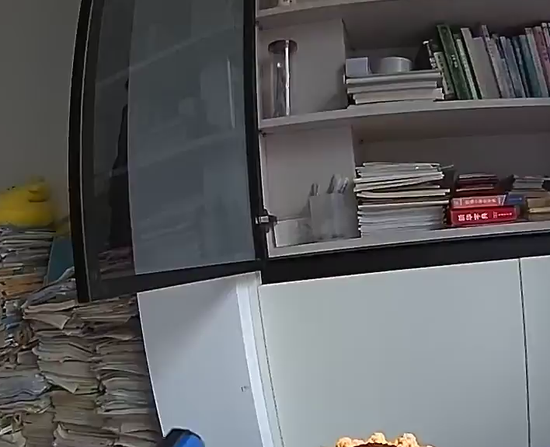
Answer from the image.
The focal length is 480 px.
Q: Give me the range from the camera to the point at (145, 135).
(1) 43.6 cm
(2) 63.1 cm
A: (2)
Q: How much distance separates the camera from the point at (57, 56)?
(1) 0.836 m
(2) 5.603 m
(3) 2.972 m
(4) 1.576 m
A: (4)
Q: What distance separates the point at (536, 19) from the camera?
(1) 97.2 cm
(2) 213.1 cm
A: (1)
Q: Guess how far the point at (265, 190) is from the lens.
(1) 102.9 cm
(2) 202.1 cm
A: (1)
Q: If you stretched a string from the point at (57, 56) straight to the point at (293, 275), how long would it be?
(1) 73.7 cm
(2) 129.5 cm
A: (2)
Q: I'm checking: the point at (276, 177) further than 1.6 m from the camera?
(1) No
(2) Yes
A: (1)
